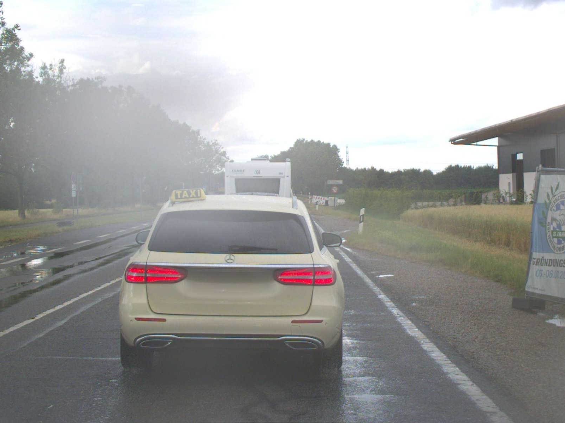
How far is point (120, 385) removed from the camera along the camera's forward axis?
8.95m

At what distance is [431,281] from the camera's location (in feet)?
69.6

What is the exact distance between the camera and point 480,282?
21.6 metres

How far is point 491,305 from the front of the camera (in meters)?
17.4

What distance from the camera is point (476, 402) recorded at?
340 inches

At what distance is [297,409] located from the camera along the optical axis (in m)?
8.82

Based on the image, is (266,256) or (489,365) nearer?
(266,256)

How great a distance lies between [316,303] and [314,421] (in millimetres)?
861

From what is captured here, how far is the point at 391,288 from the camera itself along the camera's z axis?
61.7 feet

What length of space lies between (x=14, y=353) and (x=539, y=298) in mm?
8329

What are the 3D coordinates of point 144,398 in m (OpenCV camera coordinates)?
(-1.01, 1.37, 8.89)

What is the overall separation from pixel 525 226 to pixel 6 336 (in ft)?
80.2

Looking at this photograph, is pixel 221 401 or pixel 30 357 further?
pixel 30 357

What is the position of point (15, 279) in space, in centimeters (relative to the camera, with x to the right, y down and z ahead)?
(-481, 121, 2181)

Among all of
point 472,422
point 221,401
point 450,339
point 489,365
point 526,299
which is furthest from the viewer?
point 526,299

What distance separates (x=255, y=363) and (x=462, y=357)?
9.96ft

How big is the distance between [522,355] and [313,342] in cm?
360

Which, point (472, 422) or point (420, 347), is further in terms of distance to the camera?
point (420, 347)

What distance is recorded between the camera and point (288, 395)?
895cm

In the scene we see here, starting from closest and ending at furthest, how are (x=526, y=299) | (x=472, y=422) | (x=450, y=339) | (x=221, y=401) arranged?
(x=472, y=422) → (x=221, y=401) → (x=450, y=339) → (x=526, y=299)

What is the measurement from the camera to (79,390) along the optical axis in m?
8.99

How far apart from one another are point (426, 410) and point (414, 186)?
66150mm

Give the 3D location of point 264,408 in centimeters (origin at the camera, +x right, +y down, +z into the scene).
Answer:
(-13, 143, 885)
